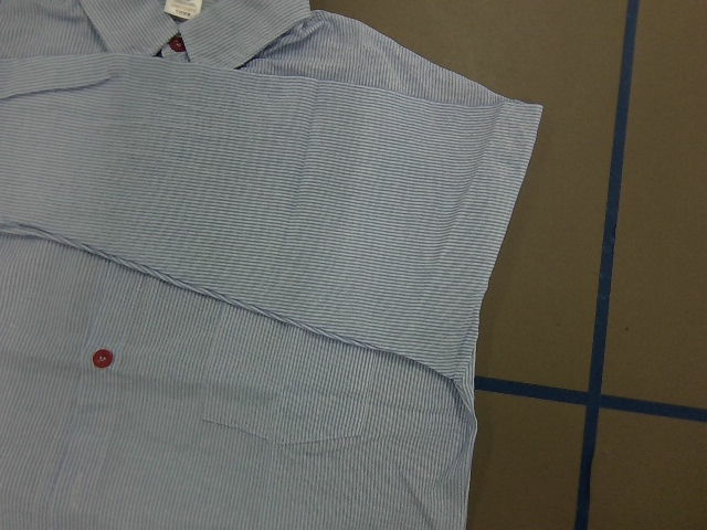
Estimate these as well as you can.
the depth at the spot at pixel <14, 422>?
0.344 metres

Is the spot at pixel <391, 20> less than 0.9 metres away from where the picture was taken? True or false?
true

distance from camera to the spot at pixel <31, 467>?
0.341 metres

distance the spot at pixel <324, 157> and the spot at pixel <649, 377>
0.300 metres

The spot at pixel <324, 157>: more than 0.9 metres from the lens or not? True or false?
false

